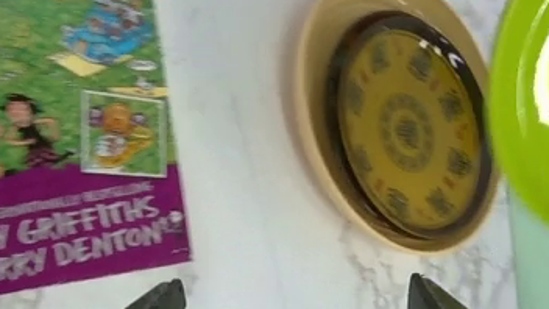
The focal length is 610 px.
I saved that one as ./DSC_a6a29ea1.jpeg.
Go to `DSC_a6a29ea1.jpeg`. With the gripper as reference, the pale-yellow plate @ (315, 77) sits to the right.
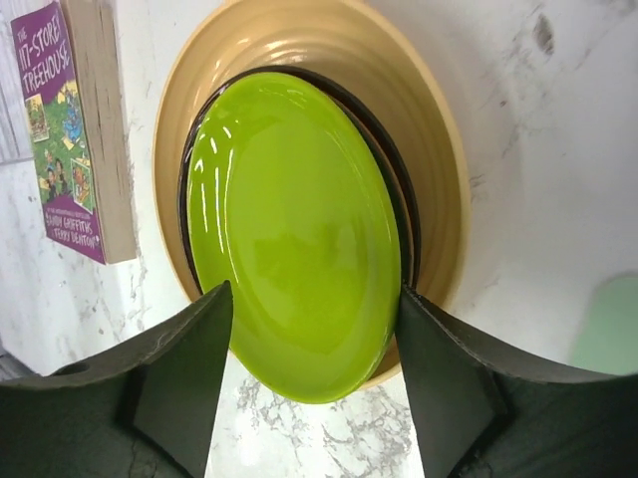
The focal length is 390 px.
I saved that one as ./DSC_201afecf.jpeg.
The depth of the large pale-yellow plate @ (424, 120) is 5.9 inches.
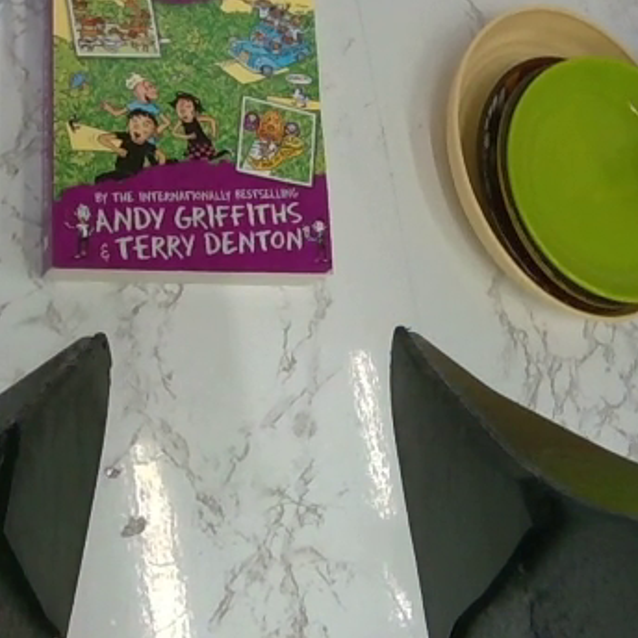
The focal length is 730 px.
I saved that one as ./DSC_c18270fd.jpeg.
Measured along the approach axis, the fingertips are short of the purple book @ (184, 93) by 7.4 inches.
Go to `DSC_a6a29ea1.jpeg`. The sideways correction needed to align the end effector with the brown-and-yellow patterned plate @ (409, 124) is 3.0 inches to the right.
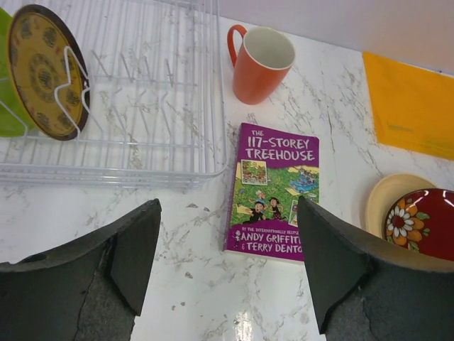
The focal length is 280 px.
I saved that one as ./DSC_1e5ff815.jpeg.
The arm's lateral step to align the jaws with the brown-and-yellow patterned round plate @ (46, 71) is 8.7 inches to the left.
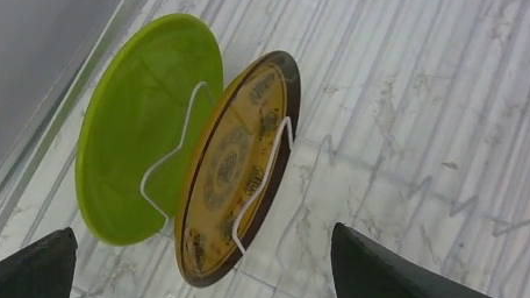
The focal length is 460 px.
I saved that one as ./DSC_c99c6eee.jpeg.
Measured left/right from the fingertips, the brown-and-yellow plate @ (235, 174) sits 0.8 inches to the right.
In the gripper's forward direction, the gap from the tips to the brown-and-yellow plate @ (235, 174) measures 4.5 inches.
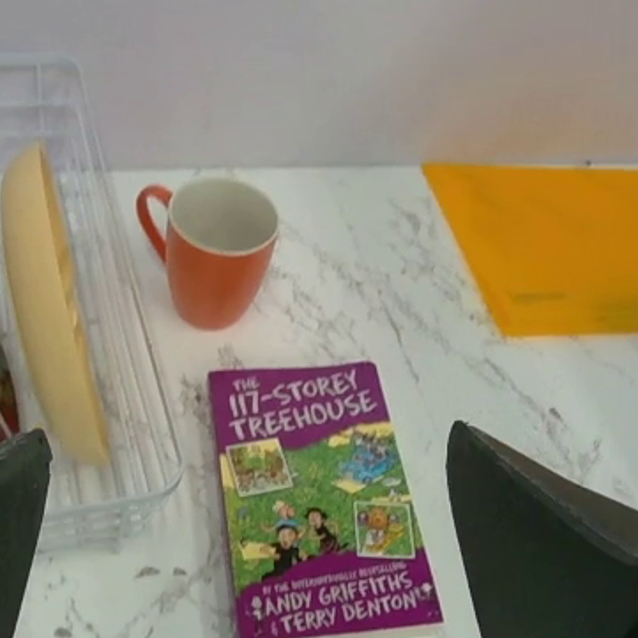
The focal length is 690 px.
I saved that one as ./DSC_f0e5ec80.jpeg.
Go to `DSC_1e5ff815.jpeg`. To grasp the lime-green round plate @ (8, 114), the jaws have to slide left.
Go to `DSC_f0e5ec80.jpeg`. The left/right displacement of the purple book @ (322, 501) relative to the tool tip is 1.9 inches to the right.
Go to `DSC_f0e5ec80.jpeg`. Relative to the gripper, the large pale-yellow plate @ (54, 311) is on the left.
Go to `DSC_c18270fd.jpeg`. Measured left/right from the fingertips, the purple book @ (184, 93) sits 1.2 inches to the left.
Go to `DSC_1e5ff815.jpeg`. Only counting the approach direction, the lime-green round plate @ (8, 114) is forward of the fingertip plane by 6.8 inches.
